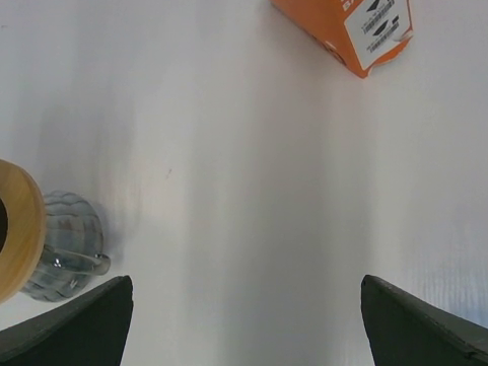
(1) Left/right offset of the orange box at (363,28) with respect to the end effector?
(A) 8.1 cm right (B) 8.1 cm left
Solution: A
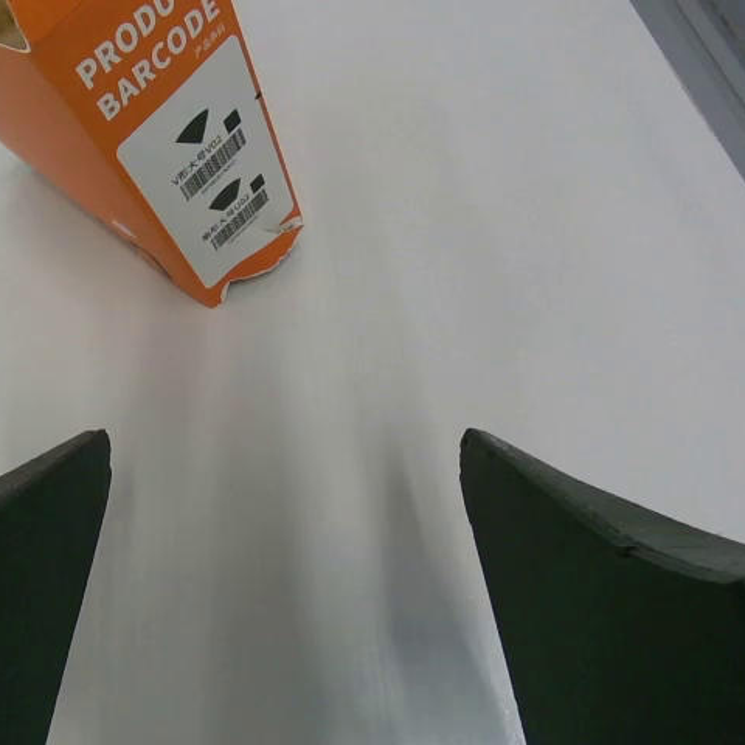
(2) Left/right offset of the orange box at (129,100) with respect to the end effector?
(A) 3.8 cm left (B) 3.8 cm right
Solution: A
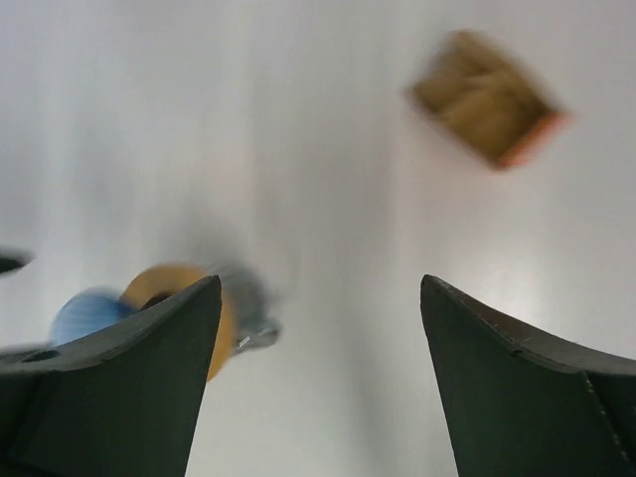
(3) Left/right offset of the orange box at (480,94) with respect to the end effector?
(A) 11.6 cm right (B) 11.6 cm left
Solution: A
